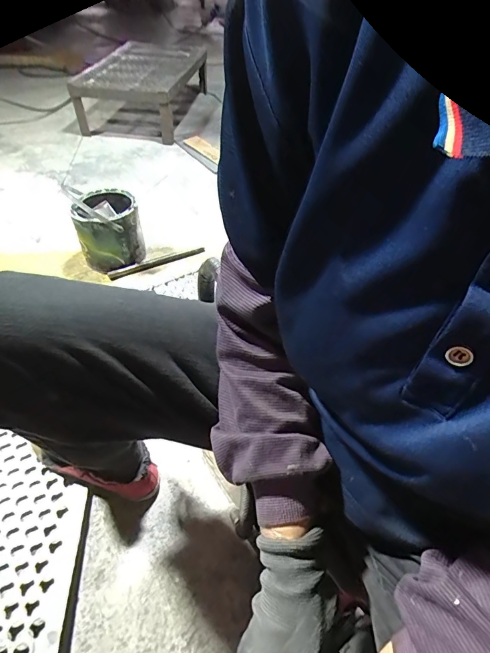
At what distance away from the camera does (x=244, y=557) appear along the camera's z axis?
1.831ft

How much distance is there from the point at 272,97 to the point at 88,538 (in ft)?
2.037

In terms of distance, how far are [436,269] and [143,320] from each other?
0.812 feet

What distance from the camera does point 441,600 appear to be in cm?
23.5

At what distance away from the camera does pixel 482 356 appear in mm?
175

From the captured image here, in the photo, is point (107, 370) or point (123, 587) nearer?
point (107, 370)

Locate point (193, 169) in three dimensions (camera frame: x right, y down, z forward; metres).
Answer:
(-0.208, -0.639, 1.574)

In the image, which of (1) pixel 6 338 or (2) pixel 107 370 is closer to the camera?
(1) pixel 6 338

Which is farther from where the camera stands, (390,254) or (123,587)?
(123,587)

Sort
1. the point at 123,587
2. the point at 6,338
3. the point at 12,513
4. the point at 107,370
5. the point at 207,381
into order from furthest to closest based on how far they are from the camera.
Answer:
the point at 12,513 → the point at 123,587 → the point at 207,381 → the point at 107,370 → the point at 6,338

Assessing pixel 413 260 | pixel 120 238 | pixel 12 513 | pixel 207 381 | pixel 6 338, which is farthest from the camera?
pixel 120 238

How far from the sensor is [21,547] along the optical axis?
558 mm

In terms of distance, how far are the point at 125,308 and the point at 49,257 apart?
3.072 feet

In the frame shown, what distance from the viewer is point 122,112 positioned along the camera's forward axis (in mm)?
1576

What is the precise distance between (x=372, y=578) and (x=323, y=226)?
300 millimetres

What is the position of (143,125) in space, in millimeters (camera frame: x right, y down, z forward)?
(-399, -795, 1523)

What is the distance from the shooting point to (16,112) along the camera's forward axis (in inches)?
47.61

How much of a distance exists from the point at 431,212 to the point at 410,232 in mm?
12

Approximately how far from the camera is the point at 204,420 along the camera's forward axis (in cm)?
36.4

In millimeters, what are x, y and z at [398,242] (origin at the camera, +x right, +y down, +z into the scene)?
(70, -38, 175)

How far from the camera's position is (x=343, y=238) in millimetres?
192

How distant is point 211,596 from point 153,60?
201.3cm

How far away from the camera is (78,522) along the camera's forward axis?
1.905 ft
